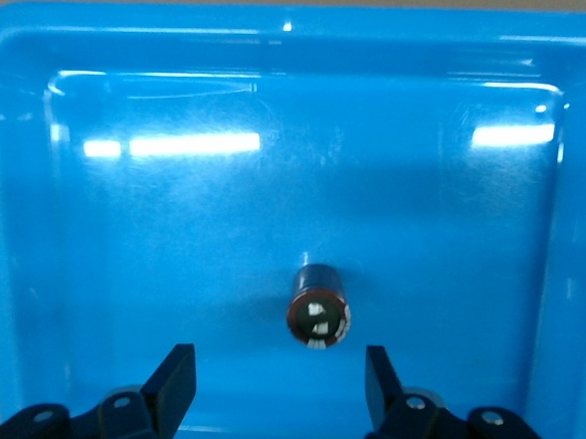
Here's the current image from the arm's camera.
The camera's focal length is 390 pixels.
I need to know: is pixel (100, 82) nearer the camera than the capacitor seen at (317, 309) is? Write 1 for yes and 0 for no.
0
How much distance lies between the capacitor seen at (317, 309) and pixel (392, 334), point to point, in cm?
7.5 cm
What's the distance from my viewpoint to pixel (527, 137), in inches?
8.1 in
